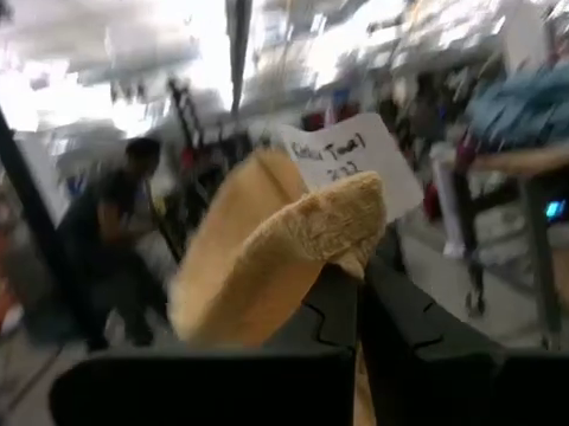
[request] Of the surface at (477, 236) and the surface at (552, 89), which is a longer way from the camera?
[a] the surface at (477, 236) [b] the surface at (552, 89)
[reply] a
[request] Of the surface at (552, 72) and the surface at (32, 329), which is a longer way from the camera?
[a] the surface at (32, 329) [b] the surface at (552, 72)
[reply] a
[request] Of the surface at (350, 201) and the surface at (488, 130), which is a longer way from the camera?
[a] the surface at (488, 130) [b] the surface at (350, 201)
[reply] a
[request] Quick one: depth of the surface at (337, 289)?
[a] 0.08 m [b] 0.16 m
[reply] a
